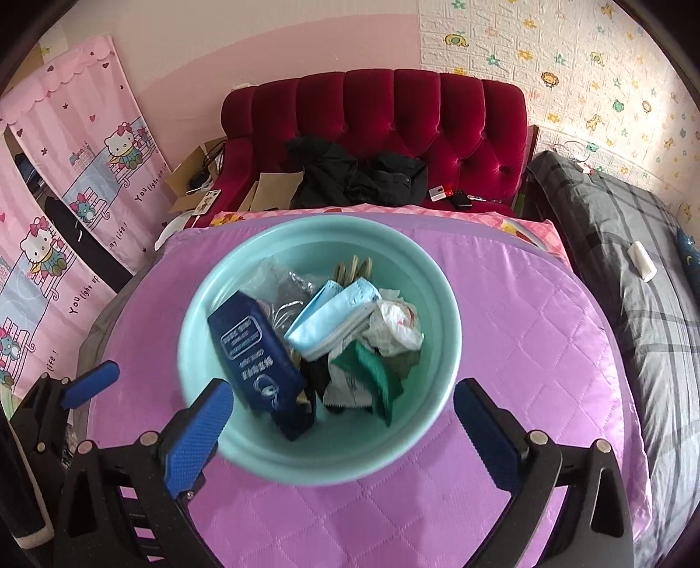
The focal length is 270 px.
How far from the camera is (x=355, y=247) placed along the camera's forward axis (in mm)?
303

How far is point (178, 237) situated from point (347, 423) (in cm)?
45.4

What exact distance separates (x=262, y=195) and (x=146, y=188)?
0.789 metres

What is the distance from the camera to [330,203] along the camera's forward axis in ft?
2.709

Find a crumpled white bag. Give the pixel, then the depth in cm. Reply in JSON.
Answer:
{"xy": [393, 323], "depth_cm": 21.4}

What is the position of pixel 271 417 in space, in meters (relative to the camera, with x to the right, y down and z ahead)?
(-0.083, 0.128, 0.273)

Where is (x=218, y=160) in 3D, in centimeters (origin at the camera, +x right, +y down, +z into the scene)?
(-54.6, -61.2, 94.3)

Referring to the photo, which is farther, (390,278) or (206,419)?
(390,278)

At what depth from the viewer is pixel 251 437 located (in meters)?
0.213

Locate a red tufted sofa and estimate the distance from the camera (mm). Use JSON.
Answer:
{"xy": [393, 122], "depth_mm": 833}

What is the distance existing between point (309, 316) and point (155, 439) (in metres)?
0.185

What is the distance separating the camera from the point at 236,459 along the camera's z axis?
174 millimetres

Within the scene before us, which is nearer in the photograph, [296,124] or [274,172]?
[296,124]

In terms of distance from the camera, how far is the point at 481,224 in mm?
394

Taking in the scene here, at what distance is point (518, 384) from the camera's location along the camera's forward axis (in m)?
0.252

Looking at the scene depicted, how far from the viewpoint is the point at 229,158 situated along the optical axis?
3.114 ft

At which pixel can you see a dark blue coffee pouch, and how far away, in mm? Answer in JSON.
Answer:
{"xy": [253, 354], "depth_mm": 247}

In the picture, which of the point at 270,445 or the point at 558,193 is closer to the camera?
the point at 270,445

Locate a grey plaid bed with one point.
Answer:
[634, 261]

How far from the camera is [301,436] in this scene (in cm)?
25.7

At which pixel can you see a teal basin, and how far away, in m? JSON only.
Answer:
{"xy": [450, 349], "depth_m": 0.203}

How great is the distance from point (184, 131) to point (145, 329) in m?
1.293

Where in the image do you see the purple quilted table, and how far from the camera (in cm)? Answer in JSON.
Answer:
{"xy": [546, 349], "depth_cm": 26.2}
